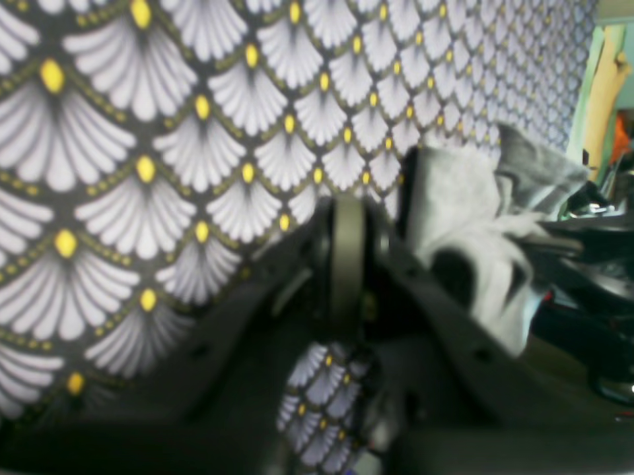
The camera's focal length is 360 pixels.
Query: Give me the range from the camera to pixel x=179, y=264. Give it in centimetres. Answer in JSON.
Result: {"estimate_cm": 12.3}
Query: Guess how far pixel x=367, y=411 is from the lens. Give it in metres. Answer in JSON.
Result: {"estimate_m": 0.242}
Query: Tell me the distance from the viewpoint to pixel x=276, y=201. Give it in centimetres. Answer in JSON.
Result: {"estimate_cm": 14.9}
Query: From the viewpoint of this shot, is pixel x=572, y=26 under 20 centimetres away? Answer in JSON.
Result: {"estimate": false}
